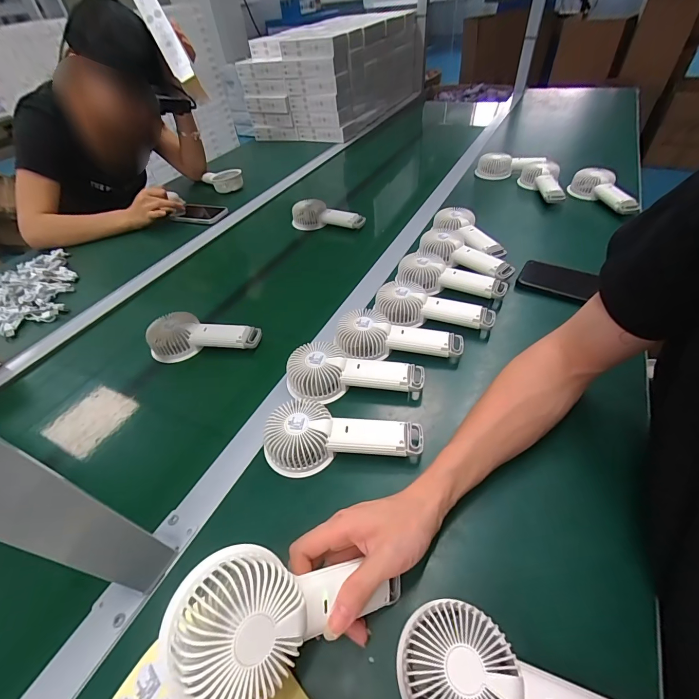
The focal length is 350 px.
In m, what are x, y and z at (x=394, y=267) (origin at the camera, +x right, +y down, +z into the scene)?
(0.088, -0.159, 0.675)

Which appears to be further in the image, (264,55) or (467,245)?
(264,55)

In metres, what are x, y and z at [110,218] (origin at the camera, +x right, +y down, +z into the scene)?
(-0.581, -0.319, 0.846)

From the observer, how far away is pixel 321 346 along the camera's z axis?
0.476m

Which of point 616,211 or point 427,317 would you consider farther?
point 616,211

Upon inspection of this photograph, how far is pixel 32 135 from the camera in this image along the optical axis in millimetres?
835

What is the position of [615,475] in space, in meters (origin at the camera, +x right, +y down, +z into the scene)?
(0.292, 0.138, 0.382)

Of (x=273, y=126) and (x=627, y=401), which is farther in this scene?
(x=273, y=126)

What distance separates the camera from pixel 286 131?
1.347 meters

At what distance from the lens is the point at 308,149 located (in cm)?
134.7

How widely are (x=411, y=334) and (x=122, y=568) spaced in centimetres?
39.7

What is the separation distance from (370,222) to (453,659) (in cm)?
163.4

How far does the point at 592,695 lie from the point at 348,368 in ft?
1.132

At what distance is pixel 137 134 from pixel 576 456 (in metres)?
1.214

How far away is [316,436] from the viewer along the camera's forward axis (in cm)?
38.7

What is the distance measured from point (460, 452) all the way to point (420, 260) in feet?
1.200

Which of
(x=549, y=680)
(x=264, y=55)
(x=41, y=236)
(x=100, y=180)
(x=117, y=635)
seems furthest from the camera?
(x=264, y=55)

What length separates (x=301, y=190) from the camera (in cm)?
113.1

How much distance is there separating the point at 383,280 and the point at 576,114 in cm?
144.2

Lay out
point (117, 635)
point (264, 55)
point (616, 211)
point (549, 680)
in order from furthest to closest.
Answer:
1. point (264, 55)
2. point (616, 211)
3. point (117, 635)
4. point (549, 680)

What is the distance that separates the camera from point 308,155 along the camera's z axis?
1352mm

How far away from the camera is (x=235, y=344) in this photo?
1.771ft

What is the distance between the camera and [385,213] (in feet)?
5.597
